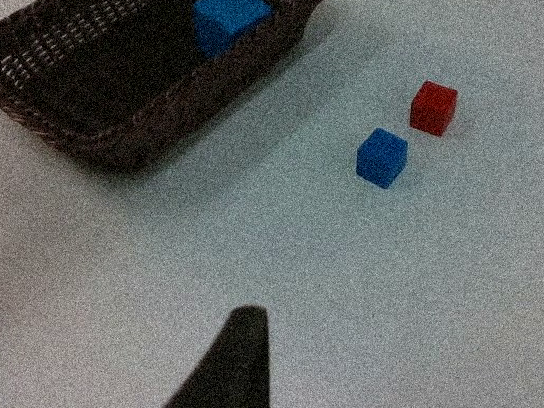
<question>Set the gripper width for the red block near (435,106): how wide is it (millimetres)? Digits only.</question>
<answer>36</answer>
